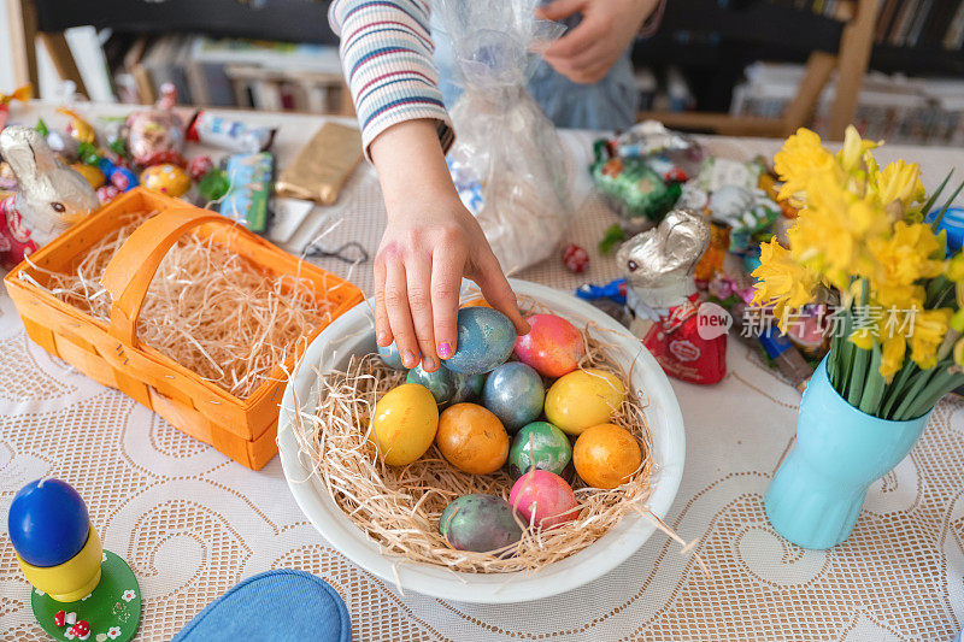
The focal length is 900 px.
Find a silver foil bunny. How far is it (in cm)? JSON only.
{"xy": [675, 299], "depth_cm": 76.4}
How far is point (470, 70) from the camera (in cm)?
79.7
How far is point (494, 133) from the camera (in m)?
0.847
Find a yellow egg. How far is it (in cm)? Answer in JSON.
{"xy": [405, 424], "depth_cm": 63.5}
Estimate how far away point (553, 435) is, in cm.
65.5
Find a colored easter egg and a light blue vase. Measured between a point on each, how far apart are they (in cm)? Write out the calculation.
Colored easter egg: pixel (47, 523), depth ~ 55.7 cm
Light blue vase: pixel (834, 465), depth ~ 60.5 cm
Offset across the image ~ 50.6 cm
Depth offset = 60.5 - 55.7 = 4.8 cm
Distance = sqrt(offset across the image**2 + depth offset**2) = sqrt(50.6**2 + 4.8**2) = 50.8 cm
